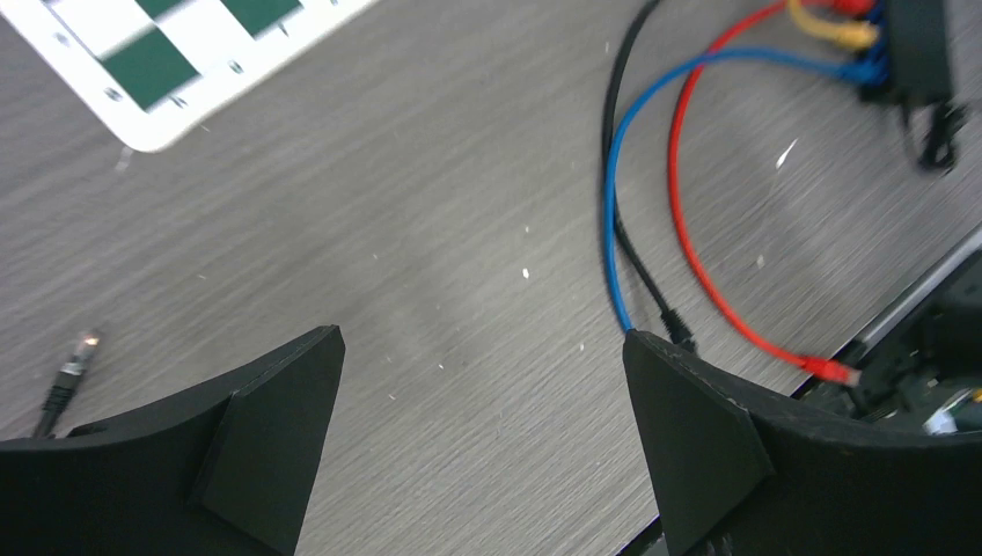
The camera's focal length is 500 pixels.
- How far am I from the black plug at x=63, y=390, measured at the fingertips?
1) 24.0 centimeters
2) 16.3 centimeters
3) 35.4 centimeters
- 1) 24.0 centimeters
